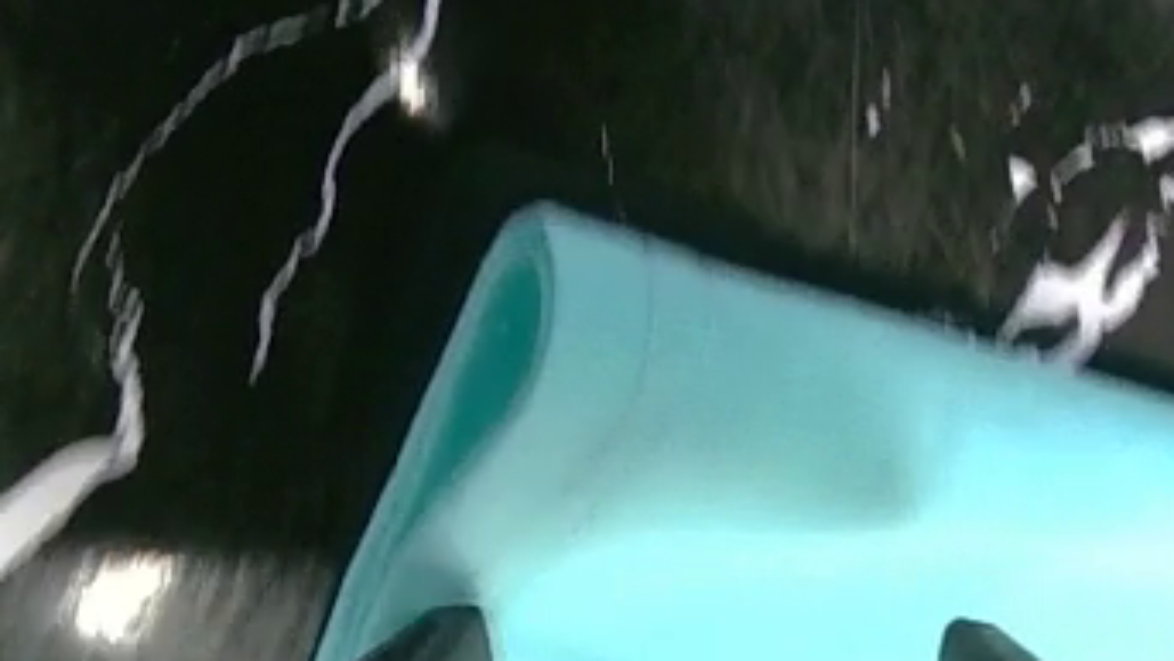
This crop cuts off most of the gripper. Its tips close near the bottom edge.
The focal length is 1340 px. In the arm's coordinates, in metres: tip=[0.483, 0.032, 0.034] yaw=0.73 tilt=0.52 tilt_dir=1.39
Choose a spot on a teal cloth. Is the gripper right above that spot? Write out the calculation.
Teal cloth: at (713, 491)
Going straight down, the gripper lands at: (668, 578)
Offset right in the picture ≈ 0.005 m
Offset up in the picture ≈ 0.012 m
Picture right, in the arm's axes = (cos(yaw), sin(yaw)) = (cos(0.73), sin(0.73)) = (0.745, 0.667)
Picture up, in the arm's axes = (-sin(yaw), cos(yaw)) = (-0.667, 0.745)
Move = offset right × picture right + offset up × picture up = 0.005 × (0.745, 0.667) + 0.012 × (-0.667, 0.745) = (-0.004, 0.012) m
New position = tip + move = (0.483, 0.032) + (-0.004, 0.012) = (0.479, 0.044) m
Distance to move = √((-0.004)² + 0.012²) = 0.013 m
Lined up (within 0.02 m)? 0.013 < 0.02, so yes
